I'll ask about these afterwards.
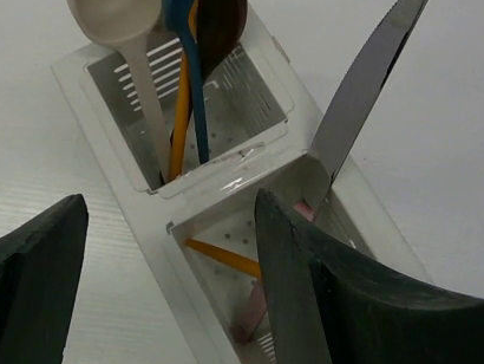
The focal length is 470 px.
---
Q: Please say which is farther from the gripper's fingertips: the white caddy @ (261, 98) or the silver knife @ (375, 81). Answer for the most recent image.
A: the white caddy
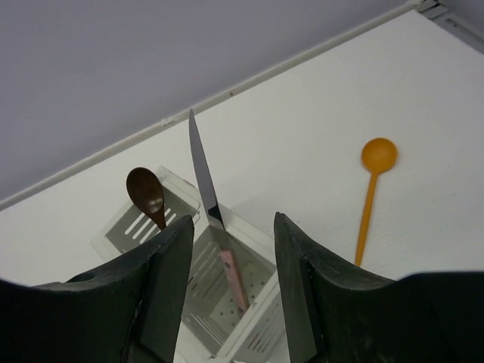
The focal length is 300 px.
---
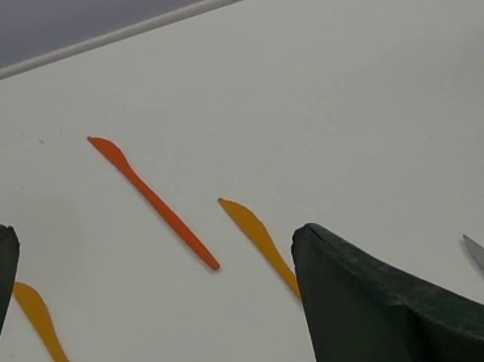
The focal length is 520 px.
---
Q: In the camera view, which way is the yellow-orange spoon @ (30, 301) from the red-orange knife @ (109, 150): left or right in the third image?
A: left
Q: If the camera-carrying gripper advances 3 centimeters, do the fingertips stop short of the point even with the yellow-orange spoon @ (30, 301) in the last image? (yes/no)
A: yes
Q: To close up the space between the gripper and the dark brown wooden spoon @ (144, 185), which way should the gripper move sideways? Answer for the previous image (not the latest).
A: left
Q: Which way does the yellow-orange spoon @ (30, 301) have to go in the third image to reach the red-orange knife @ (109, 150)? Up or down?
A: up
